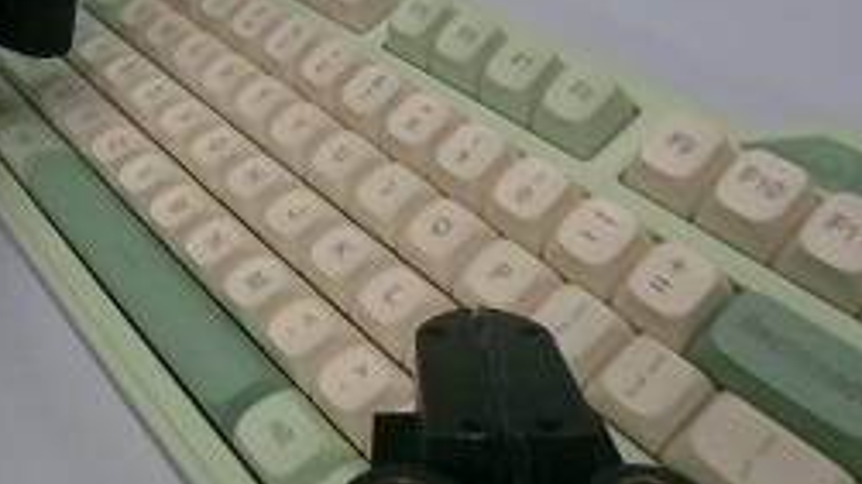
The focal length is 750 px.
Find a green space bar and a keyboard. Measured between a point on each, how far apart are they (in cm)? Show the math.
Green space bar: at (200, 344), depth ≈ 16.9 cm
Keyboard: at (314, 159), depth ≈ 19.1 cm
Difference across the image ≈ 5.2 cm
Depth difference = 19.1 - 16.9 = 2.2 cm
Total distance = √(difference across the image² + depth difference²) = √(5.2² + 2.2²) = 5.6 cm
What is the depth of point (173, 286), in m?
0.18
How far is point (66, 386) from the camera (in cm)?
20.6
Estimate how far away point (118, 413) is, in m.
0.20
